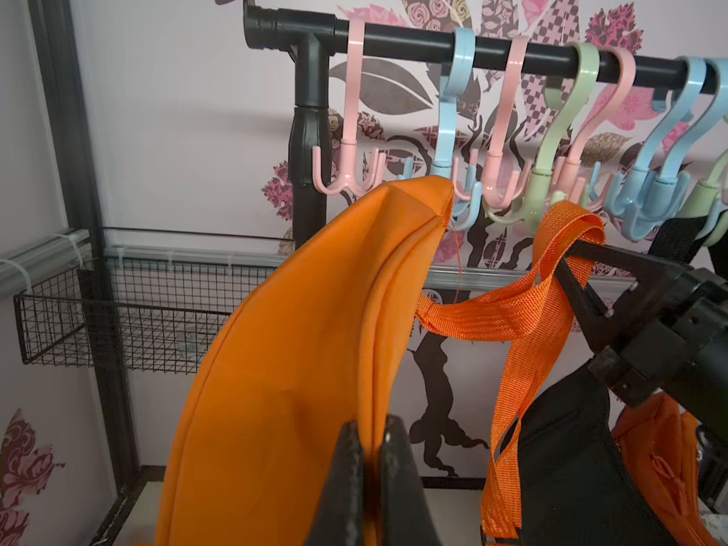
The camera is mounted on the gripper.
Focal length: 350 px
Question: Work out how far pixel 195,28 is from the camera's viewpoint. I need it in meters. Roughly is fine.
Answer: Roughly 0.43 m from the viewpoint.

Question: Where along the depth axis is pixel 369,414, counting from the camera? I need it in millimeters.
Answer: Approximately 88 mm.

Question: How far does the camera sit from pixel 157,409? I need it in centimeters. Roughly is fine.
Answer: About 67 cm from the camera.

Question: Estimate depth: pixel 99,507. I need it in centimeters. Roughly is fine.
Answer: 65 cm or so.

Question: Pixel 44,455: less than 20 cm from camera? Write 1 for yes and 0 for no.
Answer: 0

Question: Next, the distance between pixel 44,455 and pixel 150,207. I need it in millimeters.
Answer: 356 mm

